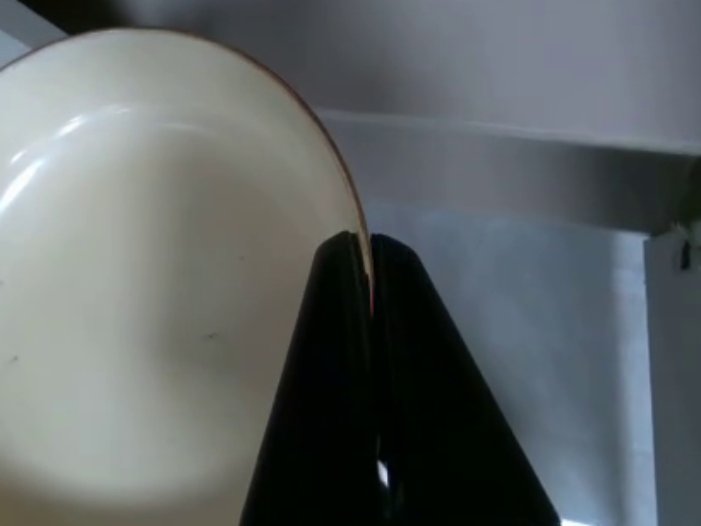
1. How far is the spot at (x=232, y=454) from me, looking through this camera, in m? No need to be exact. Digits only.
0.17
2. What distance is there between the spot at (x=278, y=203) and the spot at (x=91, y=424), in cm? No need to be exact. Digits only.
9
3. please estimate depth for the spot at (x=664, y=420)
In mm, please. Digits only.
500
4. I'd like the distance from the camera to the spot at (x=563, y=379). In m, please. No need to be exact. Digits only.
0.70
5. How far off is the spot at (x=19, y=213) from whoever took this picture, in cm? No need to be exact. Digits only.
18
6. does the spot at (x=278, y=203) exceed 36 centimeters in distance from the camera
no
